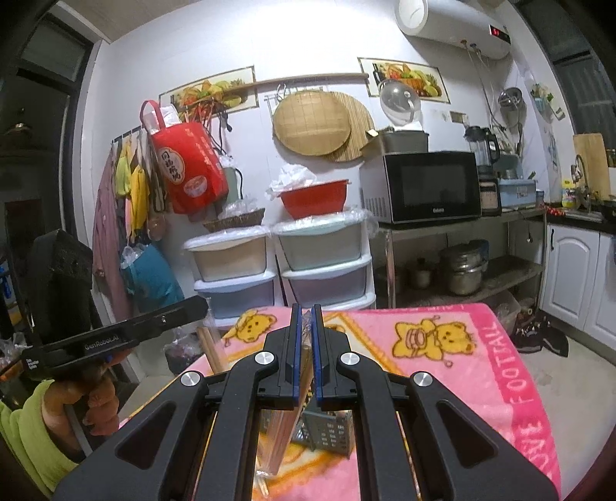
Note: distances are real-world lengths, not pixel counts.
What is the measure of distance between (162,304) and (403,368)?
3.661ft

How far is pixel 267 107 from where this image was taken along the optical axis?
1037 millimetres

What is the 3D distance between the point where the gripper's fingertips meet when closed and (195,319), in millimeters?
100

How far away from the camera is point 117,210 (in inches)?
38.76

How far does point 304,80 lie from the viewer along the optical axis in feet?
3.322

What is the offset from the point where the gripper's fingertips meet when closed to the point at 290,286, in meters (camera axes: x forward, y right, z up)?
(0.779, -0.058, -0.090)

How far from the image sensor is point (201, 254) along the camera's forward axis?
33.46 inches

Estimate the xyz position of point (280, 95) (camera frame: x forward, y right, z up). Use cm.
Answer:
(102.7, -13.2, 82.2)

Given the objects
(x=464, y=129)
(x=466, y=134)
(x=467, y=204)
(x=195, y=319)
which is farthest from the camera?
(x=464, y=129)

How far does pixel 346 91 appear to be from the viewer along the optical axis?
1042 millimetres

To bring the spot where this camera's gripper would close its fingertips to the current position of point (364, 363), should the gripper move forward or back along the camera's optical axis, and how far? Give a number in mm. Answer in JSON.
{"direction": "back", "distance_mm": 54}

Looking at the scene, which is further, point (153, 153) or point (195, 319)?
point (153, 153)

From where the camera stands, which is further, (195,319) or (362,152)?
(362,152)

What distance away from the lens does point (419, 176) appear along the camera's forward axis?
762 mm

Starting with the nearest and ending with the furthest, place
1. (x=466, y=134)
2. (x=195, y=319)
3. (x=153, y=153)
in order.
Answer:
(x=195, y=319) → (x=466, y=134) → (x=153, y=153)

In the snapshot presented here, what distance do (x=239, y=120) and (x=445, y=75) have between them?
4.516 ft

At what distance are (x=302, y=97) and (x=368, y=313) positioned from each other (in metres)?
1.050

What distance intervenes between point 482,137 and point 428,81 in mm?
579

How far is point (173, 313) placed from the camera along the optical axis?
0.155 m

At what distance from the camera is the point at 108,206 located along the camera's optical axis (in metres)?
0.965

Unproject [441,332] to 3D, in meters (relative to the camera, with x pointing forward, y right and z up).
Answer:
(0.509, 0.346, -0.200)

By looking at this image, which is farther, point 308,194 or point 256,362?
point 308,194

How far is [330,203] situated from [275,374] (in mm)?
823

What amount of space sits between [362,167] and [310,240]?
0.508 metres

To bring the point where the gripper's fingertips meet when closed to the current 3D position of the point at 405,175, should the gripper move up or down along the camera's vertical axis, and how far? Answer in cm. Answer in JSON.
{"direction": "up", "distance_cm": 31.9}

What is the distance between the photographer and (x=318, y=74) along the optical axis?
99.1 cm

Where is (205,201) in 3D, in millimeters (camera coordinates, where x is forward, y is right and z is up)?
(940, -430, 226)
